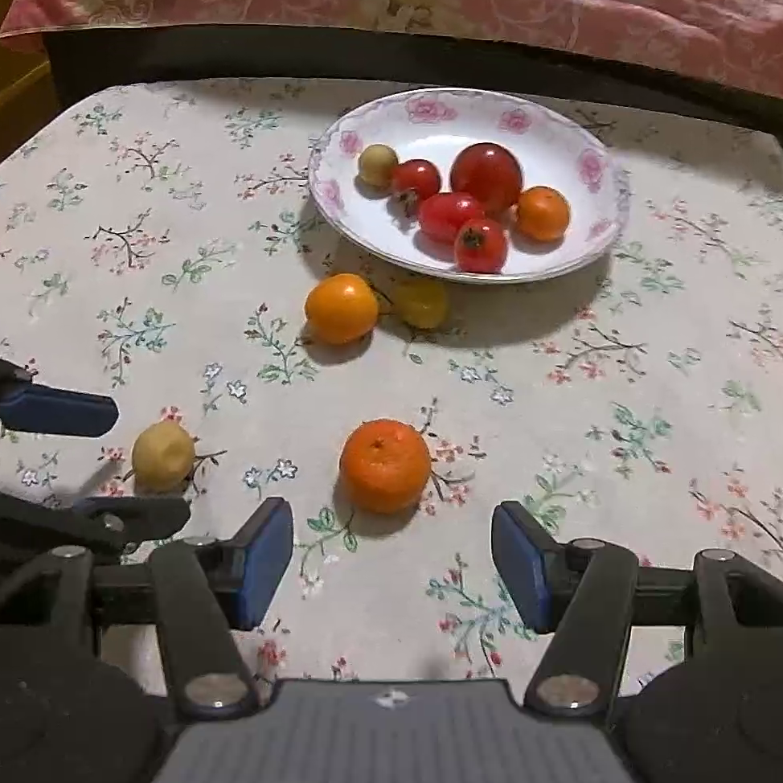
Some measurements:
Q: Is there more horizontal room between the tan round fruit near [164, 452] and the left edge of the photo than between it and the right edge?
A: no
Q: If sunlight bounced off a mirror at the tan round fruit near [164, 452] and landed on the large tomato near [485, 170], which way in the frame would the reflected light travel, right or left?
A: right
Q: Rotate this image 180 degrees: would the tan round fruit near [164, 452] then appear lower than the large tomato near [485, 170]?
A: no
